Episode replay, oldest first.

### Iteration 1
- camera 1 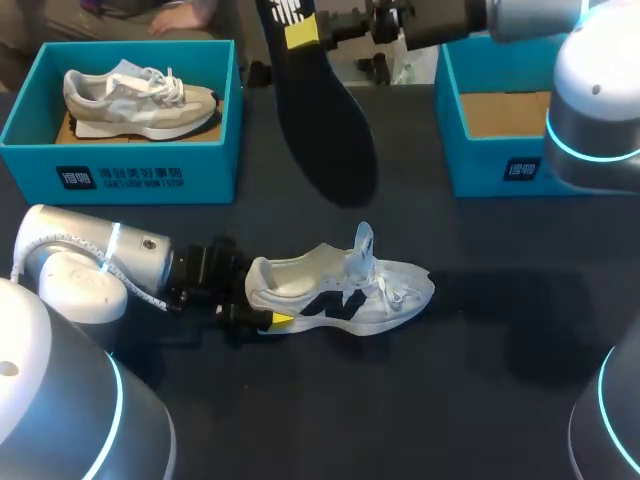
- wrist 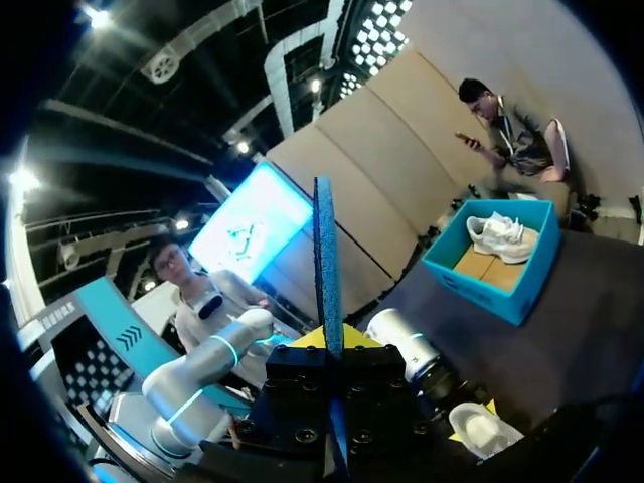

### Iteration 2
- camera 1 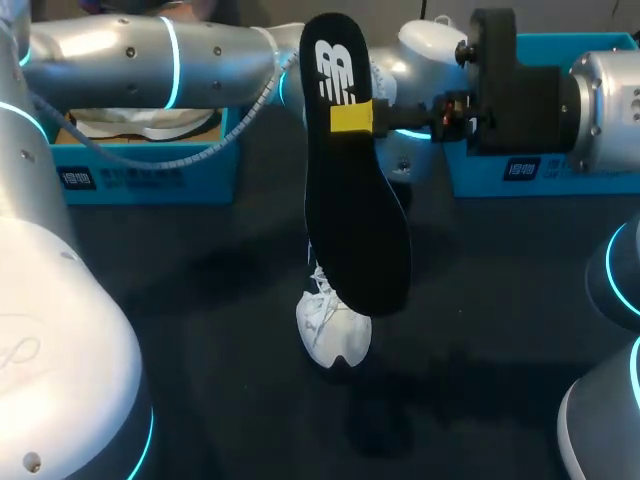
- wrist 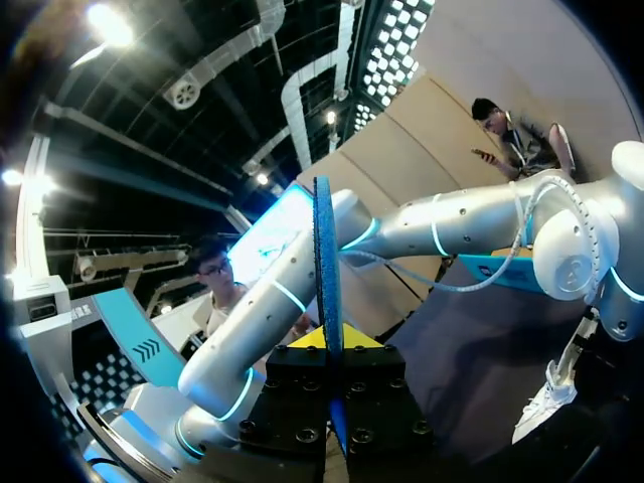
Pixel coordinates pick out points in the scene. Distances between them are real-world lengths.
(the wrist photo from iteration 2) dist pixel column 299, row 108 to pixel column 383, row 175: 3.66 meters.
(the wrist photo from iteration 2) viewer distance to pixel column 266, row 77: 3.25 meters.
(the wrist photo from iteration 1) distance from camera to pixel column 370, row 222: 2.08 meters.
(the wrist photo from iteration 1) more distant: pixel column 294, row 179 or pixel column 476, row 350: Pixel column 294, row 179.
